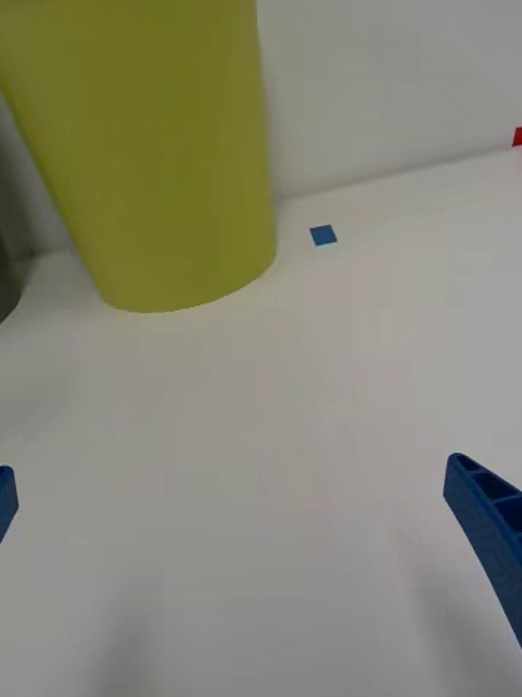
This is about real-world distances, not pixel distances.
| distance between the spot at (219, 447) and the spot at (496, 543) | 19.2 cm |
| the spot at (397, 693) z distance from camera | 19.8 cm |
| the spot at (61, 31) ↔ the spot at (397, 693) distance | 35.0 cm |
| estimated depth of the spot at (118, 37) | 31.3 cm |
| the spot at (219, 447) observed depth | 30.6 cm |
| the spot at (174, 166) depth | 36.7 cm |
| camera range to the spot at (496, 543) | 12.8 cm |
| range the spot at (13, 149) to the spot at (118, 37) | 25.6 cm |
